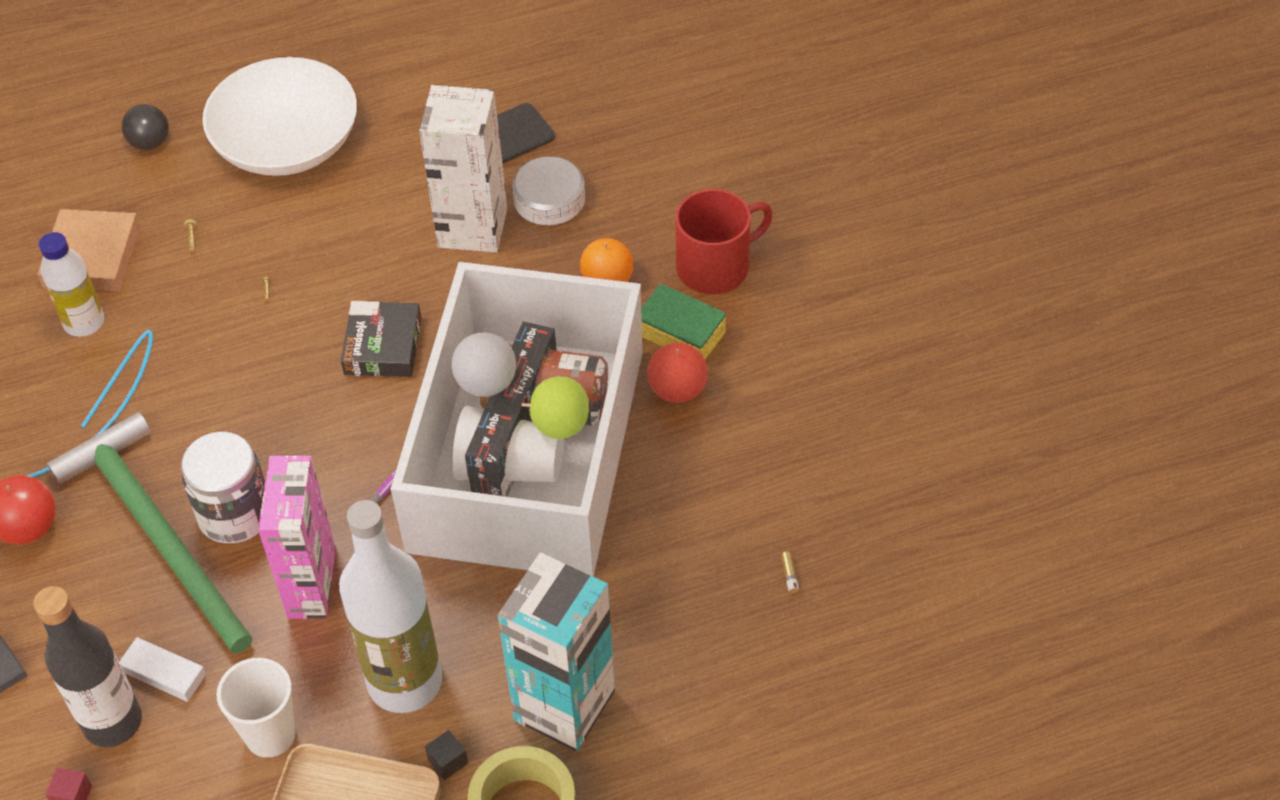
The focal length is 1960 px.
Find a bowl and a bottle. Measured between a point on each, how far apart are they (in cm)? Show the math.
Bowl: pixel (280, 115), depth ≈ 242.9 cm
Bottle: pixel (389, 616), depth ≈ 179.2 cm
Offset in the image plane ≈ 59.1 cm
Depth offset = 242.9 - 179.2 = 63.7 cm
Total distance = √(offset in the image plane² + depth offset²) = √(59.1² + 63.7²) = 86.9 cm
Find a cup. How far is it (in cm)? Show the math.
Pixel: (257, 700)
Edges: (235, 665), (291, 743)
Span in pixels = √((291 - 235)² + (743 - 665)²) = 96 px
Physical span ≈ 9.5 cm
Depth = focal length × physical span / span in pixels = 1960 × 9.5 / 96 = 194.0 cm
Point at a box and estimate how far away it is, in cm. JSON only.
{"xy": [297, 536], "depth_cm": 188.1}
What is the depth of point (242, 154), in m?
2.384
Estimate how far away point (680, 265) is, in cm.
224.3
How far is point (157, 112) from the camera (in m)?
2.374
